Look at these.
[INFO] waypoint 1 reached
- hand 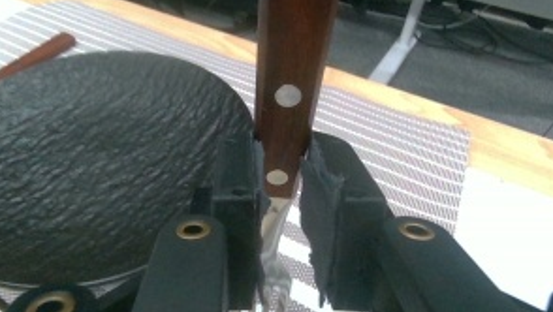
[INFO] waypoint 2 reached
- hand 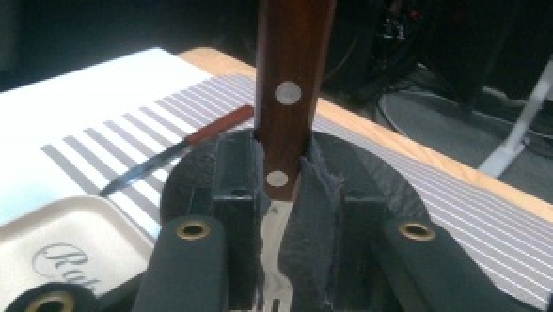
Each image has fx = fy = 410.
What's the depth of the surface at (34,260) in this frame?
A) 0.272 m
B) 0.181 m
A

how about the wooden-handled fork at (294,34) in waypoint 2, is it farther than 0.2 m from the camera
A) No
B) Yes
A

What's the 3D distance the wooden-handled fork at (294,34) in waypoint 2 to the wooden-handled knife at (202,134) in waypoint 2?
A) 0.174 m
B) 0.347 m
B

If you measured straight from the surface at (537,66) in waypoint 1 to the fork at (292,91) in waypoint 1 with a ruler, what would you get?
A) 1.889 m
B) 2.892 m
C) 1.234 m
A

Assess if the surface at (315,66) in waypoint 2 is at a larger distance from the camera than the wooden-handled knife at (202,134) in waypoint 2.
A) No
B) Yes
A

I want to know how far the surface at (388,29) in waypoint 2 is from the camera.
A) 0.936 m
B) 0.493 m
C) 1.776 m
C

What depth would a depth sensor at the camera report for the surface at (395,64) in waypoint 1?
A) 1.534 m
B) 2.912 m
A

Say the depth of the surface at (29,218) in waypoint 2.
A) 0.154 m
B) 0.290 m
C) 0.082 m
B

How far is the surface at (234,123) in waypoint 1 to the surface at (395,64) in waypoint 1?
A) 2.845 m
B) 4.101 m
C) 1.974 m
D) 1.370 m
D

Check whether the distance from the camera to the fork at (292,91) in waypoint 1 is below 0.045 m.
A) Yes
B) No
B

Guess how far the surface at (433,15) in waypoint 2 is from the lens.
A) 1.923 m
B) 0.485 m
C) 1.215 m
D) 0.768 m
A

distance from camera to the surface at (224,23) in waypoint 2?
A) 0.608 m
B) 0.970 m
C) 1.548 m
C

